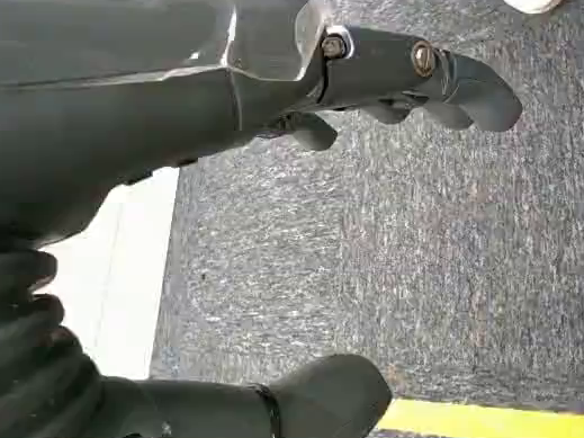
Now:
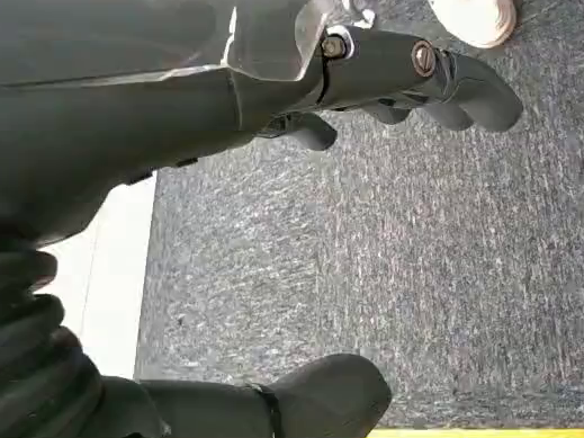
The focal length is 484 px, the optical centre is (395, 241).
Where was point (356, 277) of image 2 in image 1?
[381, 245]
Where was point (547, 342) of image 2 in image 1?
[574, 327]
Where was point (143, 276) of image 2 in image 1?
[168, 229]
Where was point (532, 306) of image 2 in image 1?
[561, 289]
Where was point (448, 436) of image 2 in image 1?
[464, 411]
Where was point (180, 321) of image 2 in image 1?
[203, 276]
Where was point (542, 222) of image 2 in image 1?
[579, 203]
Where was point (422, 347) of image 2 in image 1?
[444, 321]
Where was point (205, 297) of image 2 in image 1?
[228, 254]
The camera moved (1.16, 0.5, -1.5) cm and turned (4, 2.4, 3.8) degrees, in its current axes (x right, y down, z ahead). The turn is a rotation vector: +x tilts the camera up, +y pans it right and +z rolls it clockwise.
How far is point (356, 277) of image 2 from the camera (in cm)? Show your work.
Match in image 1: (381, 245)
Lens distortion: small
With the camera's turn undone = (381, 245) rotated by (-4, -2.4, -3.8) degrees = (362, 280)
Disparity in x = 362 - 356 = 6 px, too small to triangulate
Depth ≈ 79.9 cm
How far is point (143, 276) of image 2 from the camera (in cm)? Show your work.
Match in image 1: (168, 229)
Lens distortion: small
With the camera's turn undone = (168, 229) rotated by (-4, -2.4, -3.8) degrees = (143, 279)
Disparity in y = 279 - 276 = 3 px, too small to triangulate
Depth ≈ 120.3 cm
